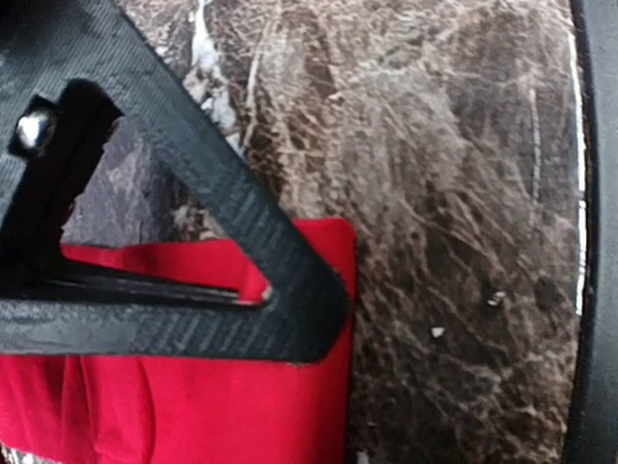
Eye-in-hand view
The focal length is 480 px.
When the spot at pixel column 279, row 350 and the spot at pixel column 170, row 413 are compared by camera distance, the farther is the spot at pixel column 170, row 413.
When the spot at pixel column 97, row 207 and the red cloth @ column 203, row 409 are compared by camera distance, the farther is the spot at pixel column 97, row 207.
When the spot at pixel column 325, row 14 and the spot at pixel column 178, row 50 are compared by camera distance, the farther is the spot at pixel column 178, row 50.
The distance between the lens and the spot at pixel column 227, row 418 is 10.5 cm.
